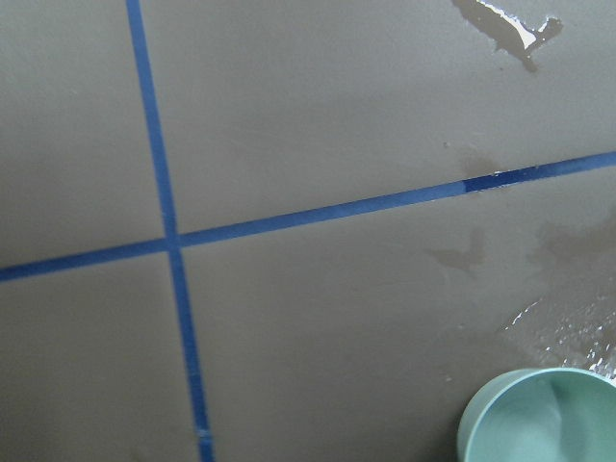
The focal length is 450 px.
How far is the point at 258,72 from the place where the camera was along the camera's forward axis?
324mm

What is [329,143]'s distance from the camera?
1.053 feet

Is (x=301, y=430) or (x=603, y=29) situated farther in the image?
(x=603, y=29)

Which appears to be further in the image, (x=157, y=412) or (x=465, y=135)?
(x=465, y=135)

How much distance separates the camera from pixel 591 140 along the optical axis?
324 millimetres

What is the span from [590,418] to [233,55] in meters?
0.35

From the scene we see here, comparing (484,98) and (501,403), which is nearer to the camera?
(501,403)

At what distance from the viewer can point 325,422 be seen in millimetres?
306

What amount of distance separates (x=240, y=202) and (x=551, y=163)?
0.739 ft

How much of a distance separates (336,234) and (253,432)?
147 millimetres

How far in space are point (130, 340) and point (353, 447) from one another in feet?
0.56

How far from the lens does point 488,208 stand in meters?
0.32

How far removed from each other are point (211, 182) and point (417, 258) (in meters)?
0.15

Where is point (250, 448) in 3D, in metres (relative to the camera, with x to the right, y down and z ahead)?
(-0.039, 0.145, 0.303)

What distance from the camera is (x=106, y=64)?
0.32 m

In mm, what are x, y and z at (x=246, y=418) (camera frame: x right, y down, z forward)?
(-42, 126, 305)

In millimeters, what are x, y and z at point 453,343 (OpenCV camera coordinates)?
(101, 76, 312)

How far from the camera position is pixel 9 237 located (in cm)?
31.0

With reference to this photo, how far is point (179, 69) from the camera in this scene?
0.32 metres

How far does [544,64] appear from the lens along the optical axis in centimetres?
32.8

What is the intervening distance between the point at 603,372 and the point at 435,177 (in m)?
0.18
